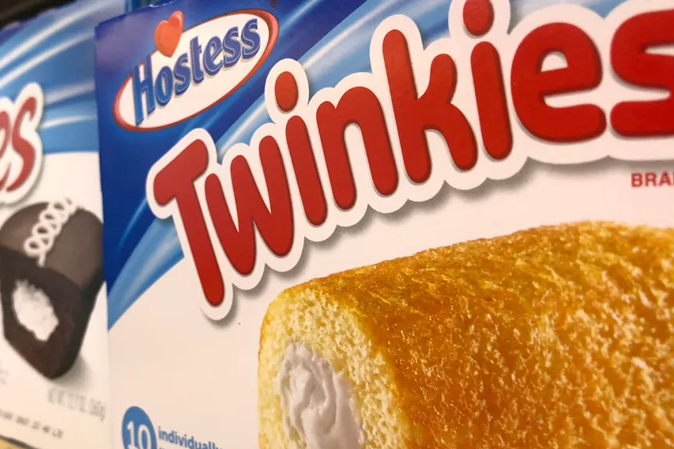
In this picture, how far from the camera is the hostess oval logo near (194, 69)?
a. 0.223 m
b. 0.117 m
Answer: a
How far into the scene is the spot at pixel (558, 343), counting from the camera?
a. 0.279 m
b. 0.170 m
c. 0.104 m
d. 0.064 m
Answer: b
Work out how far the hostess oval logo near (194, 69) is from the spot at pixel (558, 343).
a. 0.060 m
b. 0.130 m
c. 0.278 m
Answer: b
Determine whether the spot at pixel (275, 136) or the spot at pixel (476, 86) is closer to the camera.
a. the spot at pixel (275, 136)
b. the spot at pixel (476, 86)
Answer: b
